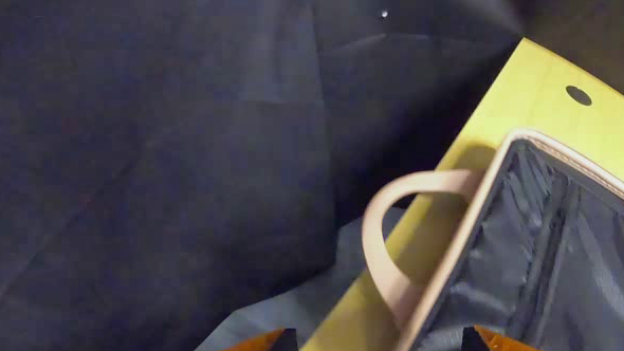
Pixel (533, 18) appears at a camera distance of 468 millimeters.
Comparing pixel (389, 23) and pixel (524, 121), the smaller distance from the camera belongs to pixel (524, 121).
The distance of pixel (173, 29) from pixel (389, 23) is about 370 millimeters.
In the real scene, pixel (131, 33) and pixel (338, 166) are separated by 513 millimeters, point to point.
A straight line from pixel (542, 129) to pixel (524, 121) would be 31 millimeters long.
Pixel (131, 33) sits 327 millimeters from the camera.
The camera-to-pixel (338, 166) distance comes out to 726 millimeters.
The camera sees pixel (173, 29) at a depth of 358 millimeters.
